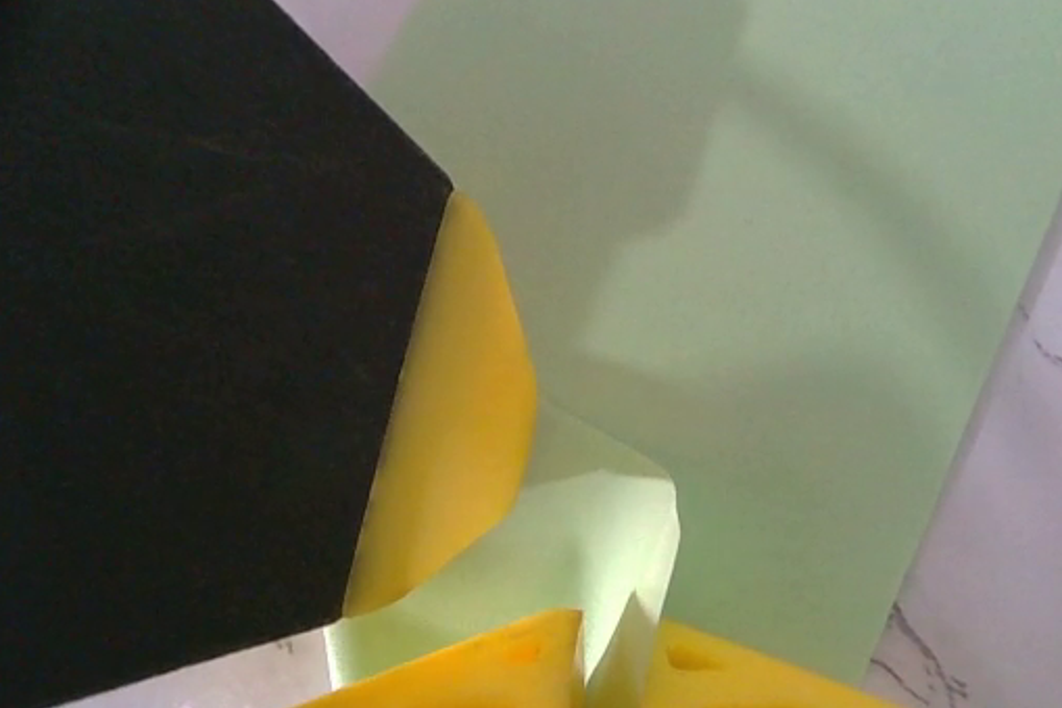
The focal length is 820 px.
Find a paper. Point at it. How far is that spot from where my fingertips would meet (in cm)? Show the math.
Where the fingertips would meet: at (607, 656), depth ~ 9.3 cm
Paper: at (758, 90), depth ~ 11.5 cm
Forward = object depth - fingertip depth = 11.5 - 9.3 = 2.2 cm
Right of the fingertips ~ 2.1 cm
Down from the fingertips ~ -7.1 cm
Straight-line distance = sqrt(forward**2 + right**2 + down**2) = sqrt(2.2**2 + 2.1**2 + (-7.1)**2) = 7.7 cm
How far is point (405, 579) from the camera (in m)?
0.07
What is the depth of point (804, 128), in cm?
11.2
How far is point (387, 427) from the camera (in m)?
0.06
